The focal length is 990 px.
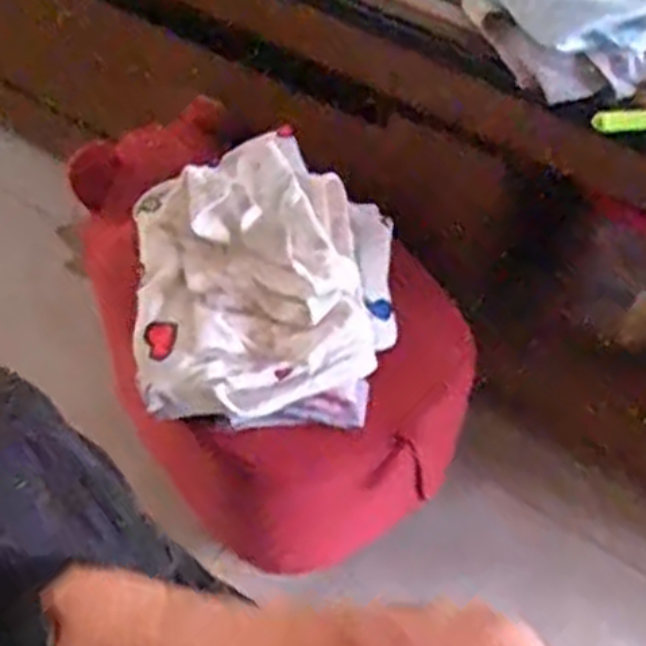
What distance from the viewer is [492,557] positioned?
91.8 cm

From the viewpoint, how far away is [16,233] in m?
1.07

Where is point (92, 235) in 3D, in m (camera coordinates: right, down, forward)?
(-0.201, -0.076, 0.851)

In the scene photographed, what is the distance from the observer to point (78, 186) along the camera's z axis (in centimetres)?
85.1

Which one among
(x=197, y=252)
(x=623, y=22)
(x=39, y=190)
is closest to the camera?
(x=623, y=22)

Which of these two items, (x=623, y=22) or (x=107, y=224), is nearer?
(x=623, y=22)

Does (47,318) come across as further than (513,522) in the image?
Yes

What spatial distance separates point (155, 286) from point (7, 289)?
46.5cm

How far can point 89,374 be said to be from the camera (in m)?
1.08

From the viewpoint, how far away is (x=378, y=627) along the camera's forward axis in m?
0.24

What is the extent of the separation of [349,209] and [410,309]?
0.318ft

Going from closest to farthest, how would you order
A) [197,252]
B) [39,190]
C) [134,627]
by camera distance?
1. [134,627]
2. [197,252]
3. [39,190]

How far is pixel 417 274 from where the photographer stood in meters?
0.77

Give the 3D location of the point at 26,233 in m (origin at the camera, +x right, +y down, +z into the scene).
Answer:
(-0.327, -0.098, 1.076)

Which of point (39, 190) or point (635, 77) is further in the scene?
point (39, 190)

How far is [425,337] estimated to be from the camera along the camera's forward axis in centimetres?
78.6

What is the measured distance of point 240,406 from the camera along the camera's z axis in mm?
662

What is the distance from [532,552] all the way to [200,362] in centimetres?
41.9

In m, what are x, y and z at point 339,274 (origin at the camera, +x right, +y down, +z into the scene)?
(0.011, -0.033, 0.667)

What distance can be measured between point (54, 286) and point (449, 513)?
0.49 metres

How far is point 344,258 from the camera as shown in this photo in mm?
673

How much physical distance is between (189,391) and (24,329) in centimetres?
50.3

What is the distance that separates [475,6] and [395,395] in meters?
0.30
